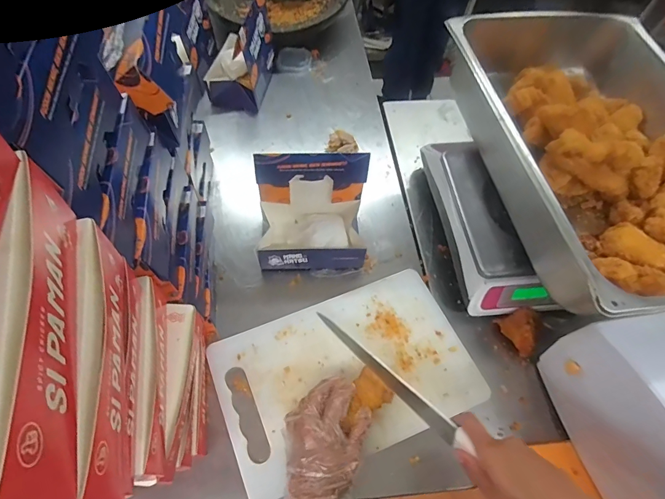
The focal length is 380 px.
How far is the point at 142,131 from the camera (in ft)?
1.32

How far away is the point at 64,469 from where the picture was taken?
15.9cm

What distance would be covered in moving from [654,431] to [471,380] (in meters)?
0.20

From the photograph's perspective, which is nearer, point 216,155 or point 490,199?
point 490,199

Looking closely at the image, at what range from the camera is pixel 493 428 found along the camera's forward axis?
0.53 metres

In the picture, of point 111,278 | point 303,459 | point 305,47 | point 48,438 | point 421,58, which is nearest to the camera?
point 48,438

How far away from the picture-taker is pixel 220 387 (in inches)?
20.43

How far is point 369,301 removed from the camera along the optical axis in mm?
605

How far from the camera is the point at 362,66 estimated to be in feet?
2.99

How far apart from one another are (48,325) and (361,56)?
0.93 metres

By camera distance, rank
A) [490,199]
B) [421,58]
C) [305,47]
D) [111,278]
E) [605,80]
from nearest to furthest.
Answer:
[111,278], [490,199], [605,80], [305,47], [421,58]

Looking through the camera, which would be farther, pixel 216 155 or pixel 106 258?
pixel 216 155

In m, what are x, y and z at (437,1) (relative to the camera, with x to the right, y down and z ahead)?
(0.386, -0.923, 1.519)

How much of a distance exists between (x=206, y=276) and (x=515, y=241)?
451mm

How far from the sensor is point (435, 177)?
2.178ft

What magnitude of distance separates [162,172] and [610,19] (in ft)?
2.45

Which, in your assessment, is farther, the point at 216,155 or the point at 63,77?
the point at 216,155

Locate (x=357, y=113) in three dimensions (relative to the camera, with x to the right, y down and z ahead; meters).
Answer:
(0.050, -0.287, 0.831)

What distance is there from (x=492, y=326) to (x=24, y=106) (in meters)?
0.61

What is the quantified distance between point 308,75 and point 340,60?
0.10 meters

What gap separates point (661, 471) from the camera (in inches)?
15.65

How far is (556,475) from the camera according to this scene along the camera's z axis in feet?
1.14

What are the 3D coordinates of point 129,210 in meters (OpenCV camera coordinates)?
(-0.194, -0.037, 0.347)
